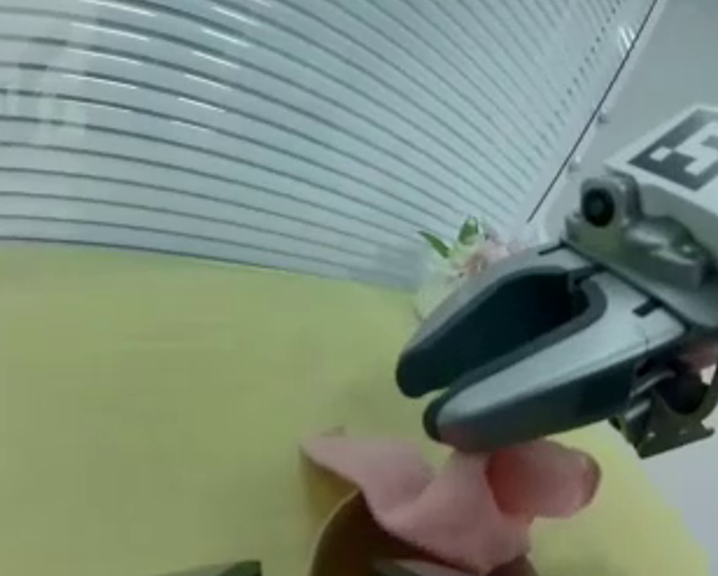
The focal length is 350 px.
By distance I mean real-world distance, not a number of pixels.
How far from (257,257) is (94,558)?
36.2 cm

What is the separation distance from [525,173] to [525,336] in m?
0.502

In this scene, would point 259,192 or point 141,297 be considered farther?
point 259,192

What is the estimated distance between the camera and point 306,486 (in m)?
0.175

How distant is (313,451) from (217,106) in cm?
31.9

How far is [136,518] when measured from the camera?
11.3cm

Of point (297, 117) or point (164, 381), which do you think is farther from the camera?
point (297, 117)

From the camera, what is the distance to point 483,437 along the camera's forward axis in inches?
4.89

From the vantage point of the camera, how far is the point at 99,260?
281 millimetres

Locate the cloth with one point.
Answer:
[490, 493]

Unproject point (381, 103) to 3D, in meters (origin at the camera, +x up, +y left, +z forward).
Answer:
(0.211, -0.028, 0.406)

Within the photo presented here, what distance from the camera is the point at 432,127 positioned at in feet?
1.502

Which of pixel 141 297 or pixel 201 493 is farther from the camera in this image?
pixel 141 297

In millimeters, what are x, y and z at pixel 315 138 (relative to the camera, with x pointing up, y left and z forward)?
(164, 44, 390)

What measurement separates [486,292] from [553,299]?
36 mm

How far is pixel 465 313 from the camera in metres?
0.174

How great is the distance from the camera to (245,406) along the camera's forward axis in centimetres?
20.8

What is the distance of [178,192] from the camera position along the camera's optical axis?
33.6 cm
